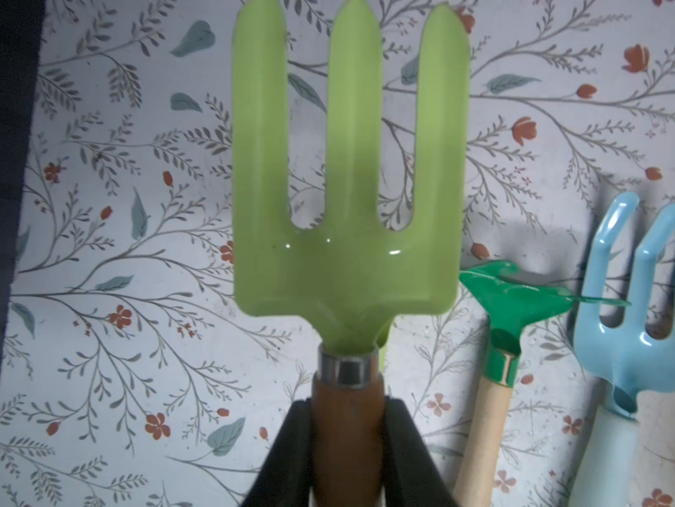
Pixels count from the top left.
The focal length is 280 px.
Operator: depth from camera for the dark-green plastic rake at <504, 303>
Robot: 174 mm.
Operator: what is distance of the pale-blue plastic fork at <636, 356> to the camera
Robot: 165 mm.
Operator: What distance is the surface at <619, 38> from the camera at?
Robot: 166 mm.
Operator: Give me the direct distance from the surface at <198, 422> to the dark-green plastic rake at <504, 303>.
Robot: 218 mm.
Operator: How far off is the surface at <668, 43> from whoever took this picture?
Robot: 164 mm.
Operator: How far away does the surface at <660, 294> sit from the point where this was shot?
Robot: 169 mm.
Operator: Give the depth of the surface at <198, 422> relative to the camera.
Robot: 199 mm.
